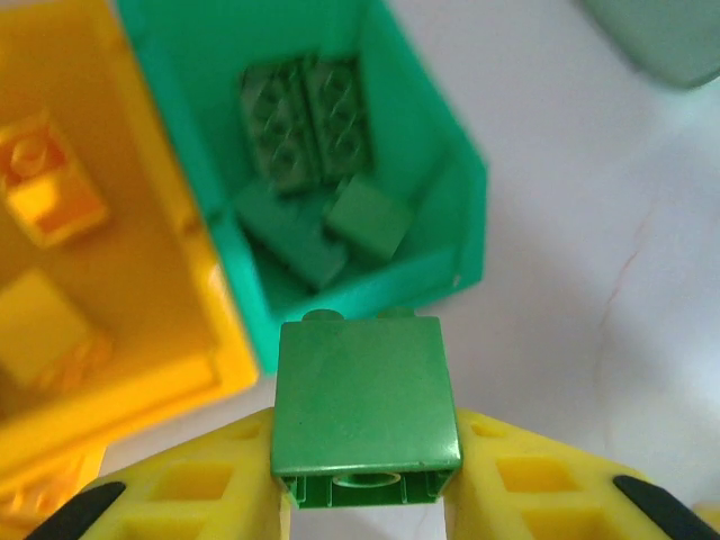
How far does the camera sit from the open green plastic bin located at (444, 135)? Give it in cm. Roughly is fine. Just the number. 20
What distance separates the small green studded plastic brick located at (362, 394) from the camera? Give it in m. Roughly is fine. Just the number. 0.08
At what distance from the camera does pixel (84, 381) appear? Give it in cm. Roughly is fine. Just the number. 20
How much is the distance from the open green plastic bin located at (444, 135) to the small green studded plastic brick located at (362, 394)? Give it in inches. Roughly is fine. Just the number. 6
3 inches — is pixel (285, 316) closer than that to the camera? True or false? False
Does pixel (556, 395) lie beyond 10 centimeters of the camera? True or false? True
